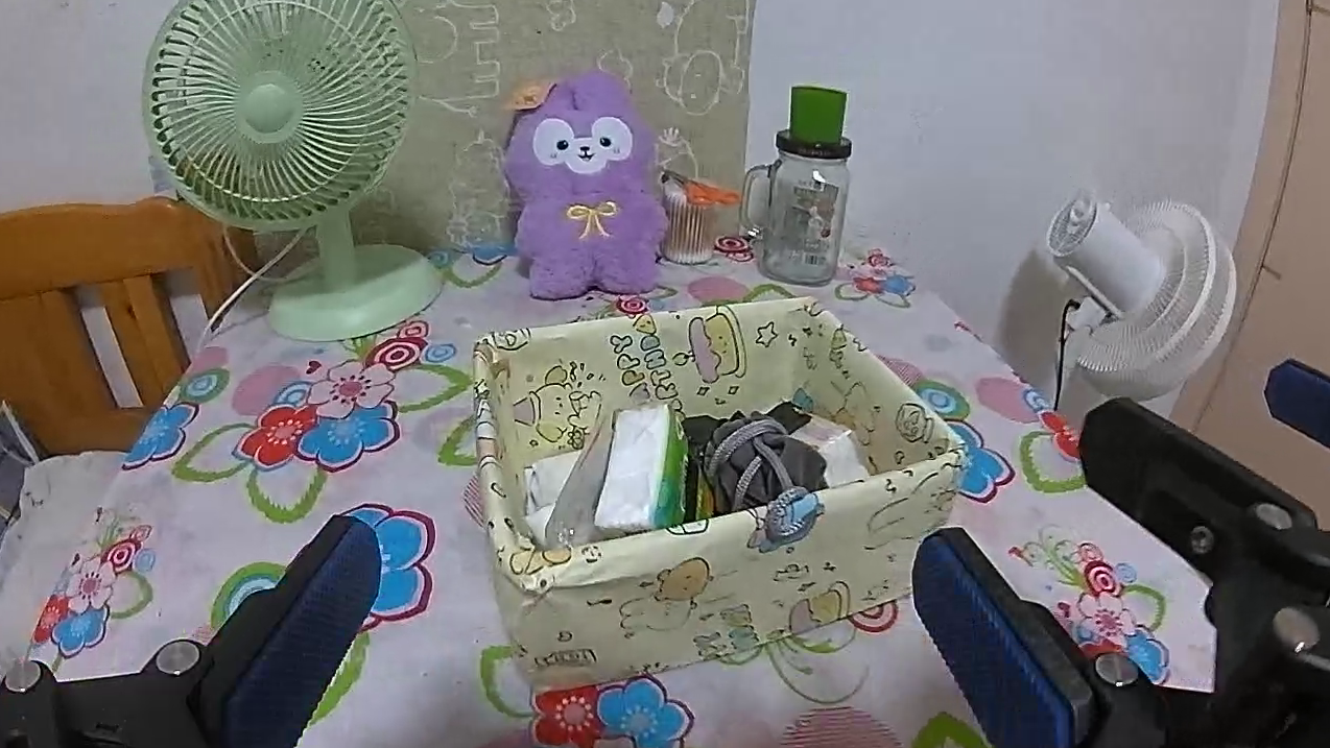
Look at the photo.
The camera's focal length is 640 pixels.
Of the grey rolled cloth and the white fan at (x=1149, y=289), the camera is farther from the white fan.
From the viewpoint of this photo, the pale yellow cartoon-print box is 22.9 cm away.
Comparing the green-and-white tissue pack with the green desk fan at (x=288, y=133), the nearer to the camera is the green-and-white tissue pack.
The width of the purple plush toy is 13.4 cm.
